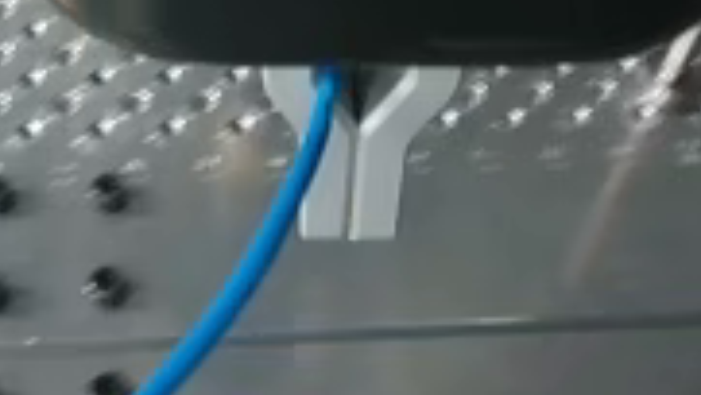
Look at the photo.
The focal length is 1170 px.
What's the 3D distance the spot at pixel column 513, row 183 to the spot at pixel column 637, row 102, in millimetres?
54 millimetres.
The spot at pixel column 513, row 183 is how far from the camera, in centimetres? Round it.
33 centimetres.
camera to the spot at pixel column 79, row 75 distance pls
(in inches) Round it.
13 inches.
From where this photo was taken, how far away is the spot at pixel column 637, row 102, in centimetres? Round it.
36 centimetres.
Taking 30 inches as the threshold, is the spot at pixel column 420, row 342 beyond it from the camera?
No.
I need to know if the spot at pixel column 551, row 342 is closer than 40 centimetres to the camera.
Yes.
